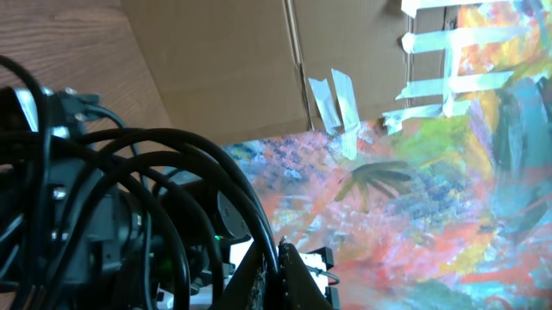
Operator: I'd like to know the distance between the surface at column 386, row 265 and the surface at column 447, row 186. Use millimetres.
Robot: 483 millimetres
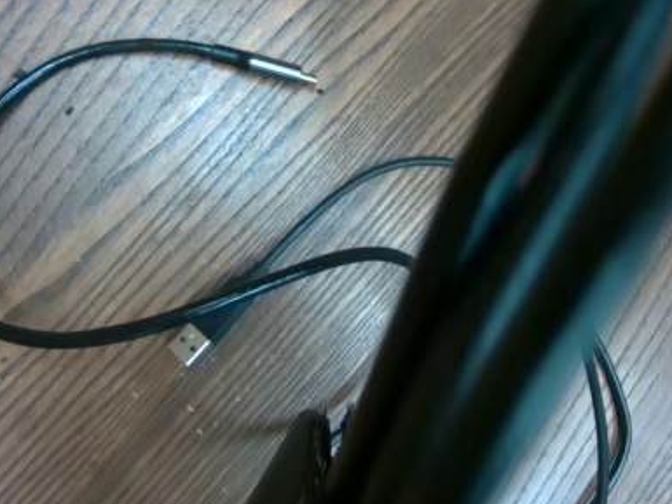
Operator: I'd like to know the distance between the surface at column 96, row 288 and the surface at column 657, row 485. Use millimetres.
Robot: 277 millimetres
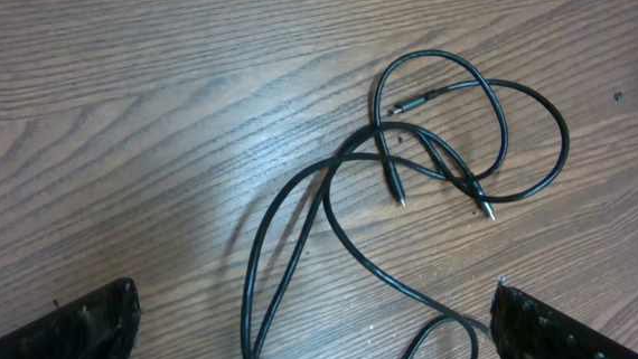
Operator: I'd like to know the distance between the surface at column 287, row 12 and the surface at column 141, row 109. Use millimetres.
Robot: 123 millimetres
